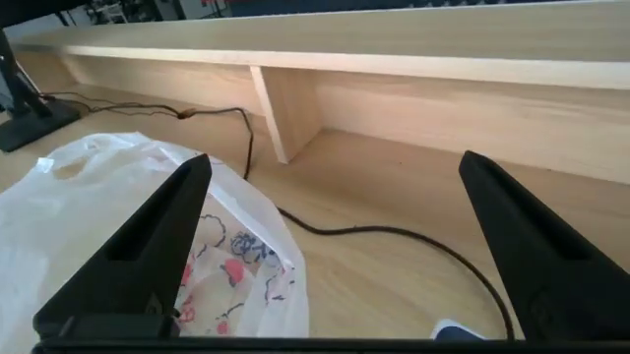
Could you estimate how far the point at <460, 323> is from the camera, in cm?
It's roughly 31 cm from the lens.
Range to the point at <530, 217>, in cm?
Looks like 9 cm.
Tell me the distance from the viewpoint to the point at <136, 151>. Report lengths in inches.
About 13 in from the camera.
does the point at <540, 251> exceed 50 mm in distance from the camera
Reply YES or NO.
YES
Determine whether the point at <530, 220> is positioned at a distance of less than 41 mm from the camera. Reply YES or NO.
NO
